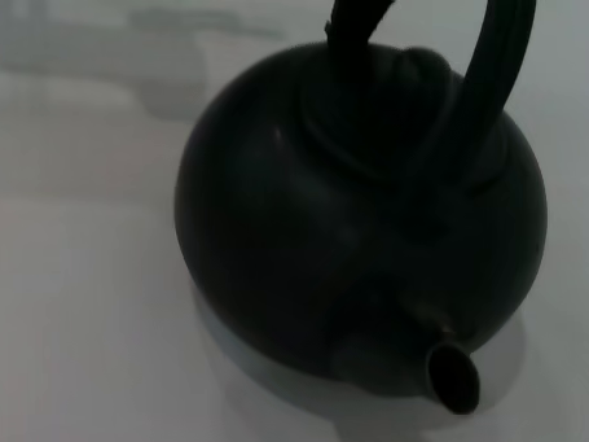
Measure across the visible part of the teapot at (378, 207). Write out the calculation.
True size: about 12.9 cm
Opposite edges: (175, 207), (545, 207)
Apparent size = 545 - 175 = 370 px
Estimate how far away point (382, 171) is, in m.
0.236
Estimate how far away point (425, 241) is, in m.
0.237
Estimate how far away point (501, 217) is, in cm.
25.0
